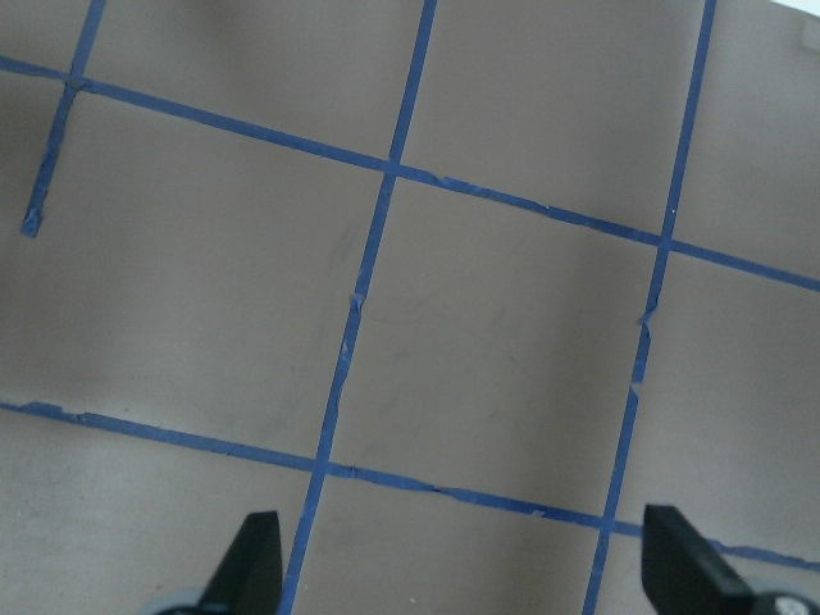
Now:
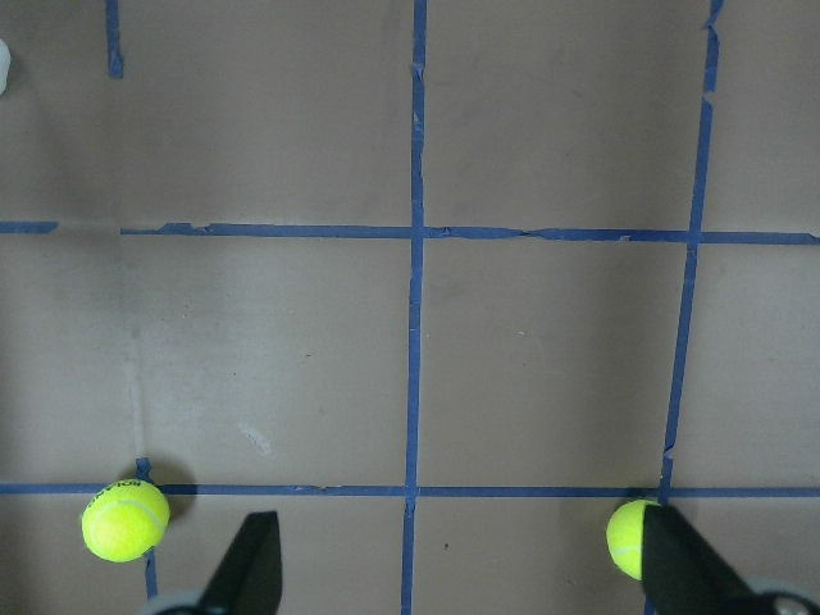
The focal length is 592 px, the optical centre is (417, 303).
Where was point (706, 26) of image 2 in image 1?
[640, 322]
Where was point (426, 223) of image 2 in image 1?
[331, 458]
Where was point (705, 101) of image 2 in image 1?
[632, 391]
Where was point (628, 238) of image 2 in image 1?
[541, 514]
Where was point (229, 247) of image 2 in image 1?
[100, 443]
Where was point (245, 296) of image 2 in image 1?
[102, 503]
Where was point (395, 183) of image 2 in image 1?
[307, 409]
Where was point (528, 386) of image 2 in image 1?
out of view
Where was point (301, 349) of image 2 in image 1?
[152, 578]
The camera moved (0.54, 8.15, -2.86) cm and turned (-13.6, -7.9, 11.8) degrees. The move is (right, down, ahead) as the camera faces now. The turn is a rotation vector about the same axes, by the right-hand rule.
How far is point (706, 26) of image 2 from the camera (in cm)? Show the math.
Same point in image 1: (640, 322)
Lens distortion: small
With the camera's turn undone = (640, 322) rotated by (13.6, 7.9, -11.8) degrees = (731, 117)
Shift in y = 117 − 26 = 91 px
Pixels from centre = 117 − 303 = -186 px
Depth = (focal length × move down − pixels from centre × move ahead) ÷ shift = (592 × 8.15 − (-186) × (-2.86)) ÷ 91 = (4824.8 − 531.96) ÷ 91 = 4292.84 ÷ 91 = 47.2 cm
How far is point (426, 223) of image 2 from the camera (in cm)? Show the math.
Same point in image 1: (331, 458)
Lens distortion: small
With the camera's turn undone = (331, 458) rotated by (13.6, 7.9, -11.8) degrees = (432, 320)
Shift in y = 320 − 223 = 97 px
Pixels from centre = 320 − 303 = 17 px
Depth = (focal length × move down − pixels from centre × move ahead) ÷ shift = (592 × 8.15 − 17 × (-2.86)) ÷ 97 = (4824.8 − (-48.62)) ÷ 97 = 4873.42 ÷ 97 = 50.2 cm
